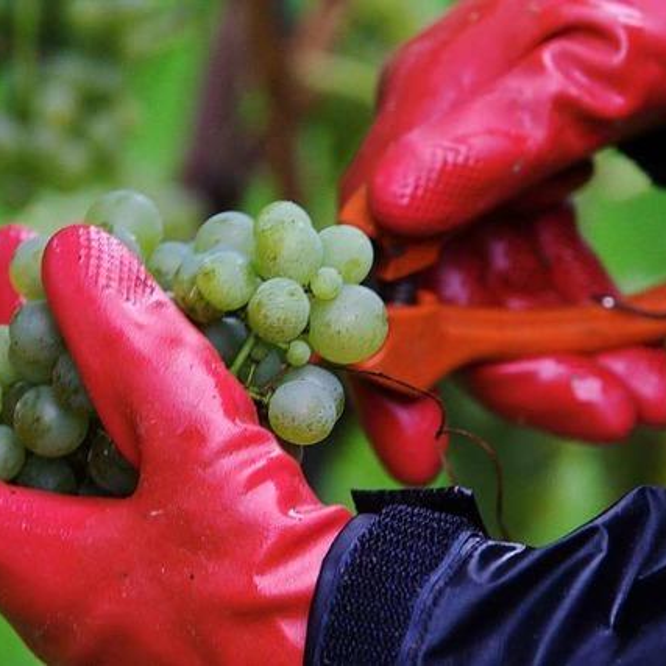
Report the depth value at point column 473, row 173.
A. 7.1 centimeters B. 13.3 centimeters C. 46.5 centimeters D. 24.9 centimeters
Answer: C
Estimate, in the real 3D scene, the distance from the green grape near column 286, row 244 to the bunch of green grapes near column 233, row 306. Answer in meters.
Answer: 0.016 meters
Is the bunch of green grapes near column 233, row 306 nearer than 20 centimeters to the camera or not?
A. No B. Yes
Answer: A
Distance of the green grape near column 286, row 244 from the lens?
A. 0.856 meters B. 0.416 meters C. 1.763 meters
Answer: B
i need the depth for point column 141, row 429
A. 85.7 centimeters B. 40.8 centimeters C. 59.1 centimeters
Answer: B
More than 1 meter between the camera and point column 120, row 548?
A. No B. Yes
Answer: A
